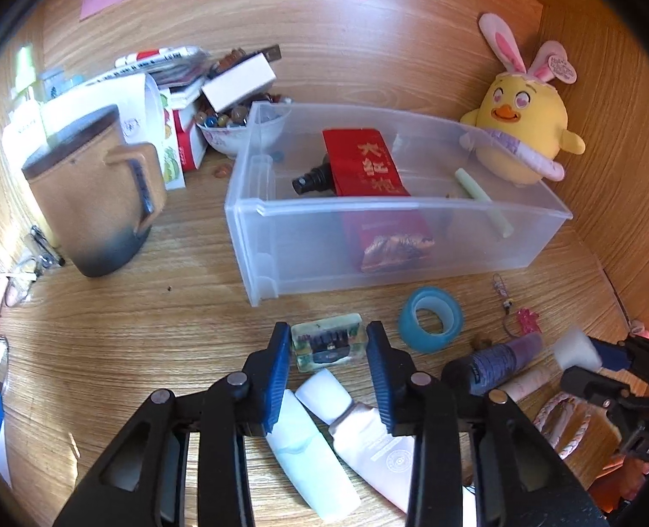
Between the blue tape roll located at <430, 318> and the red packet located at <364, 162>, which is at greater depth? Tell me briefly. The red packet.
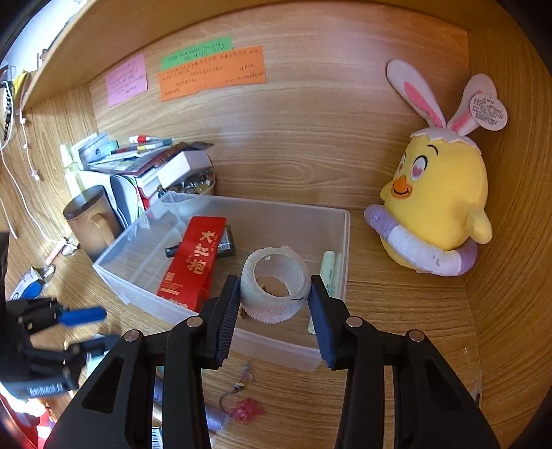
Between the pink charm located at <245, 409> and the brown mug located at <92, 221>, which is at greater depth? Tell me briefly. The brown mug.
